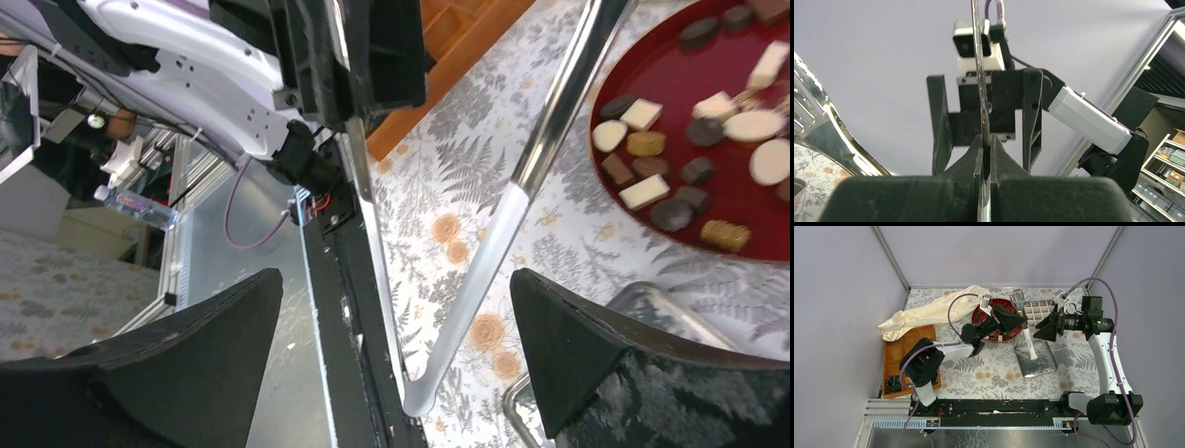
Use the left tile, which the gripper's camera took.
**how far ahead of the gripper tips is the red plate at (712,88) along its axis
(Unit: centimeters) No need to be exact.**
Approx. 28 cm.

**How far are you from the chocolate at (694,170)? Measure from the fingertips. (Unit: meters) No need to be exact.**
roughly 0.35 m

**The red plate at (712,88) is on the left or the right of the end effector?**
right

